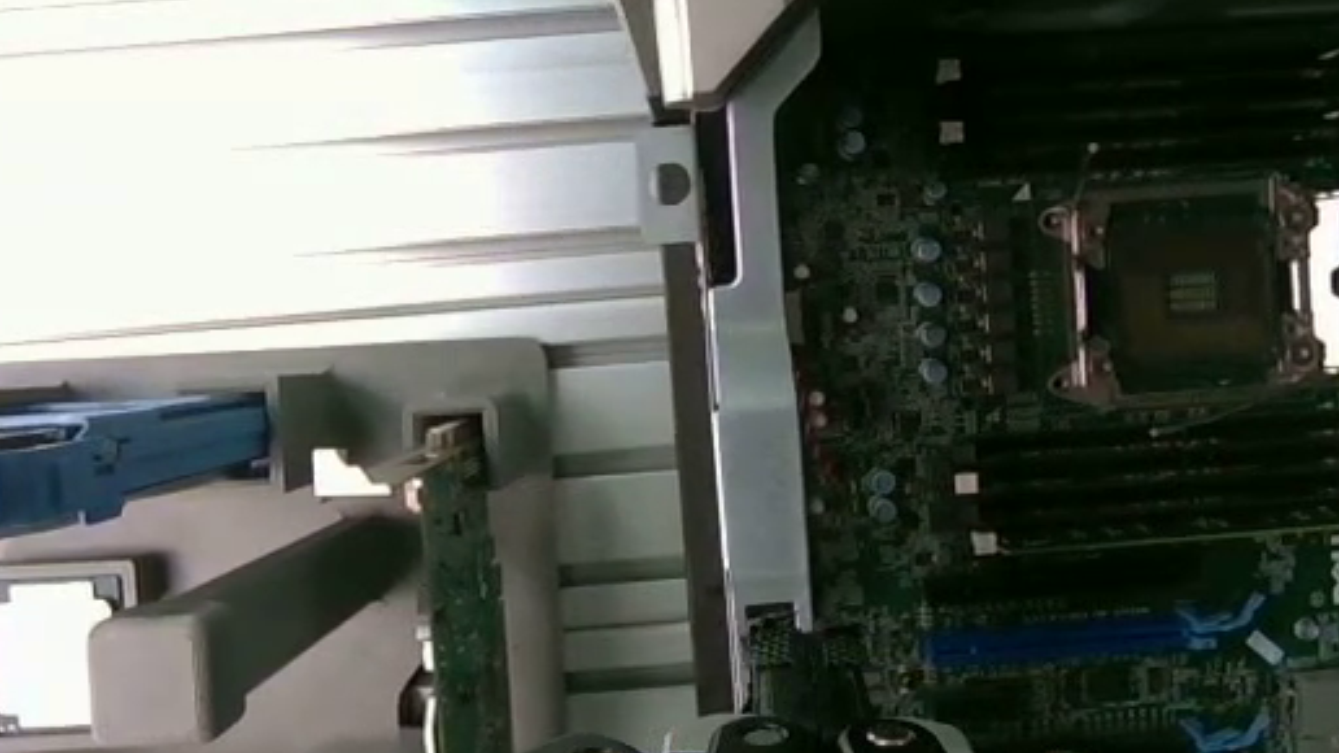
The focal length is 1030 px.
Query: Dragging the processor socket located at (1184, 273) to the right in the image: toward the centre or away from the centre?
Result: away from the centre
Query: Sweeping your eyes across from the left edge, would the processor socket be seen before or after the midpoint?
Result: after
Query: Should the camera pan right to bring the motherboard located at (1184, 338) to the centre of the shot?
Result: yes
